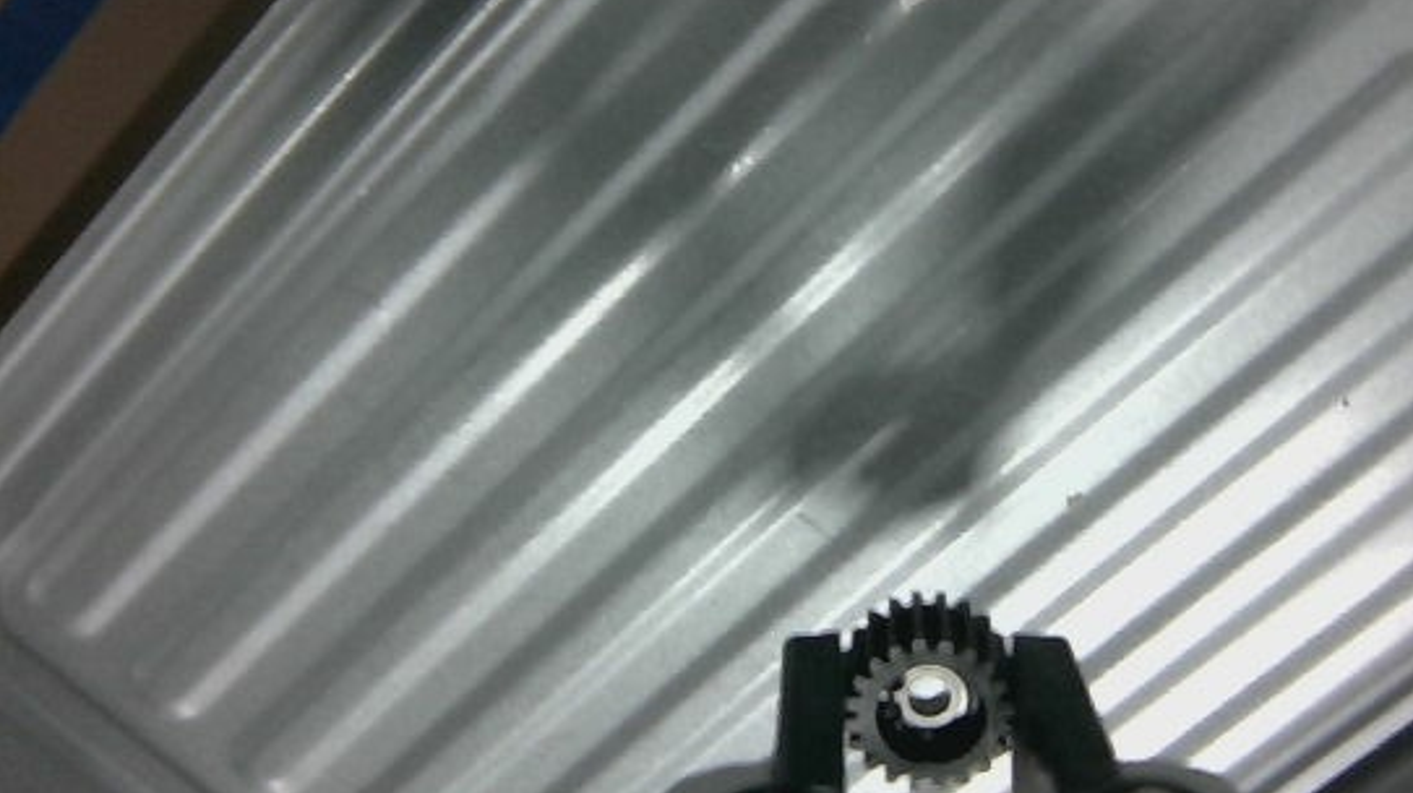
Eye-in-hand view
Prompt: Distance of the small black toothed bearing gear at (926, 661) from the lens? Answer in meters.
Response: 0.15 meters

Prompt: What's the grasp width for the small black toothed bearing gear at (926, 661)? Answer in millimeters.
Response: 19 millimeters

